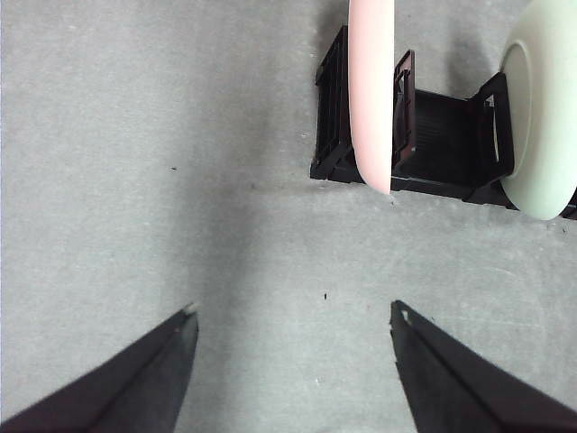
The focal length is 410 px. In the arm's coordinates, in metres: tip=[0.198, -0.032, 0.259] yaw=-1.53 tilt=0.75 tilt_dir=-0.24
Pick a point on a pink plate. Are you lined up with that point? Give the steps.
Pink plate: at (371, 89)
Where the gripper would land if it went straight down: (224, 349)
Gap right in the image ≈ 0.067 m
Gap up in the image ≈ 0.149 m
Image right, in the arm's axes = (cos(yaw), sin(yaw)) = (cos(-1.53), sin(-1.53)) = (0.041, -0.999)
Image up, in the arm's axes = (-sin(yaw), cos(yaw)) = (0.999, 0.041)
Move = gap right × image right + gap up × image up = 0.067 × (0.041, -0.999) + 0.149 × (0.999, 0.041) = (0.152, -0.061) m
Target = tip + move = (0.198, -0.032) + (0.152, -0.061) = (0.350, -0.093) m
Distance to move = √(0.152² + (-0.061)²) = 0.164 m
Lined up (within 0.02 m)? 0.164 ≥ 0.02, so no
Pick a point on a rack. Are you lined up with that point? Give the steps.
Rack: at (442, 136)
Where the gripper would land if it went straight down: (224, 349)
Gap right in the image ≈ 0.219 m
Gap up in the image ≈ 0.223 m
Image right, in the arm's axes = (cos(yaw), sin(yaw)) = (cos(-1.53), sin(-1.53)) = (0.041, -0.999)
Image up, in the arm's axes = (-sin(yaw), cos(yaw)) = (0.999, 0.041)
Move = gap right × image right + gap up × image up = 0.219 × (0.041, -0.999) + 0.223 × (0.999, 0.041) = (0.232, -0.210) m
Target = tip + move = (0.198, -0.032) + (0.232, -0.210) = (0.430, -0.242) m
Distance to move = √(0.232² + (-0.210)²) = 0.313 m
Lined up (within 0.02 m)? 0.313 ≥ 0.02, so no
